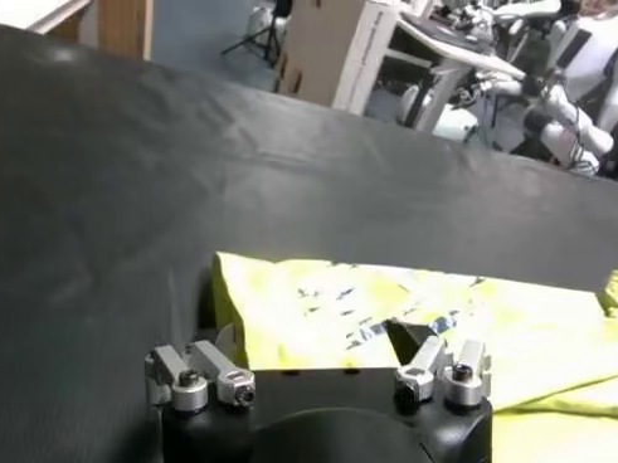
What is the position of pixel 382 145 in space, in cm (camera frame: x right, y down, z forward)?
(9.9, -11.7, 56.8)

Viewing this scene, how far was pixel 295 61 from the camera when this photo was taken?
159.3 centimetres

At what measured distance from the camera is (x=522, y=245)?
473 mm

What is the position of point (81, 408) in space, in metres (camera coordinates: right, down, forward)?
(-0.111, 0.086, 0.196)

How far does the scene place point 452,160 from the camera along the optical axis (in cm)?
60.9

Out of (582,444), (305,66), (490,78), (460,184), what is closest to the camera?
(582,444)

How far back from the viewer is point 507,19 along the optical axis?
2481mm

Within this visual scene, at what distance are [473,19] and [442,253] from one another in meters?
2.588

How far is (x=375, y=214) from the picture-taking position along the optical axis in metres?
0.424

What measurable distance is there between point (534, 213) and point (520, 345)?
1.053ft

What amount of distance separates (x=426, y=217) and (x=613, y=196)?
46.8 centimetres

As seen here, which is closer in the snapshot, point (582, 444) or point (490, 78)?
point (582, 444)

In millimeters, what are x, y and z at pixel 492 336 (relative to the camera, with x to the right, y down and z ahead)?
(127, 72, 288)

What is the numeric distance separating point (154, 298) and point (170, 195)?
0.368ft

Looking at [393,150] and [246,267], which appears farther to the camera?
[393,150]

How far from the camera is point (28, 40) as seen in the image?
479 millimetres

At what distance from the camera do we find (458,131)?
9.559ft

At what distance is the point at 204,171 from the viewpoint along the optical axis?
386mm

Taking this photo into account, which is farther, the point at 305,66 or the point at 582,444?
the point at 305,66

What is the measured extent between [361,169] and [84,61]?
1.172ft

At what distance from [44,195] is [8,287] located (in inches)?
3.55

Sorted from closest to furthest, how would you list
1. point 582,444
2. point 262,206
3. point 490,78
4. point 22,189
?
point 582,444 → point 22,189 → point 262,206 → point 490,78

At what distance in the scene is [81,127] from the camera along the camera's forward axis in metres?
0.379
